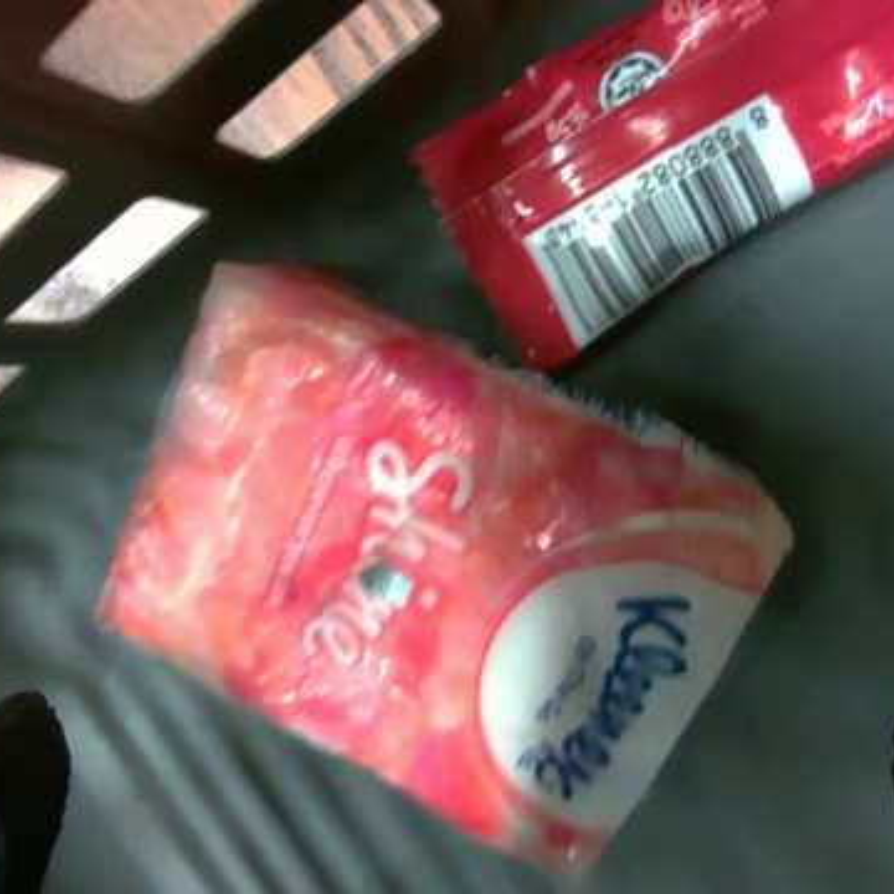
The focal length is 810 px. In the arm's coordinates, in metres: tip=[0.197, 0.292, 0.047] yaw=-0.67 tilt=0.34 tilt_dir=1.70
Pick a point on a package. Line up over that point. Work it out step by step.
Package: pixel (450, 562)
Where the gripper would land: (476, 732)
Error right in the image ≈ -0.004 m
Error up in the image ≈ 0.021 m
Image right, in the arm's axes = (cos(yaw), sin(yaw)) = (cos(-0.67), sin(-0.67)) = (0.784, -0.621)
Image up, in the arm's axes = (-sin(yaw), cos(yaw)) = (0.621, 0.784)
Move = error right × image right + error up × image up = -0.004 × (0.784, -0.621) + 0.021 × (0.621, 0.784) = (0.010, 0.019) m
New position = tip + move = (0.197, 0.292) + (0.010, 0.019) = (0.207, 0.311) m
Length of the move = √(0.010² + 0.019²) = 0.021 m
Lined up to begin with (within 0.02 m)? 0.021 ≥ 0.02, so no
